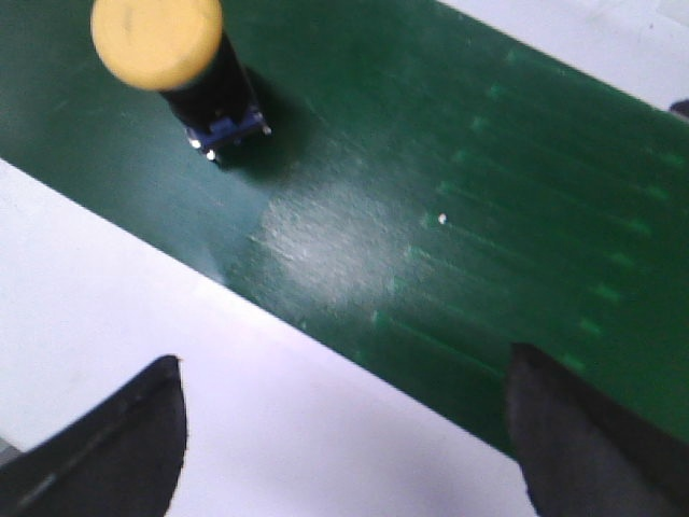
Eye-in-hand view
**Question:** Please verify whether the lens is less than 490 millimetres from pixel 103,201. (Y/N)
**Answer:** Y

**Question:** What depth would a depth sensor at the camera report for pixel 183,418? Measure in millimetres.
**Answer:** about 111 millimetres

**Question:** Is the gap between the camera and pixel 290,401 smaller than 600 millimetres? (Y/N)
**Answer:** Y

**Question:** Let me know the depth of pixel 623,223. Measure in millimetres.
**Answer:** about 212 millimetres

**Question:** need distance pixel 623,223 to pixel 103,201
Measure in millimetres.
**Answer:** about 213 millimetres

